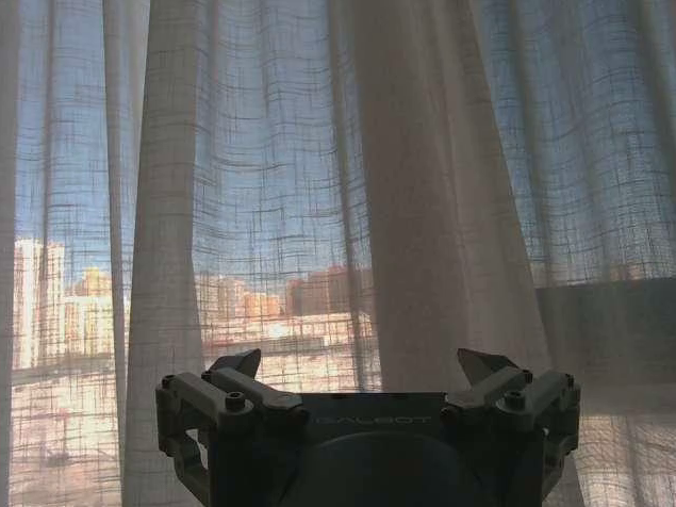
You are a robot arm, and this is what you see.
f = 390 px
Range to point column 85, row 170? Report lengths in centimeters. 63.5
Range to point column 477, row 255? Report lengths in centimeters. 52.1
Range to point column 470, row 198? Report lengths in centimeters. 53.2
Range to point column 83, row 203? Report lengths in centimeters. 62.7
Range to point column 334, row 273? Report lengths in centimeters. 54.8
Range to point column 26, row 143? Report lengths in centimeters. 64.3
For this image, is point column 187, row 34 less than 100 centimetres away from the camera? yes
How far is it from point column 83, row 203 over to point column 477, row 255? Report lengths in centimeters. 62.4
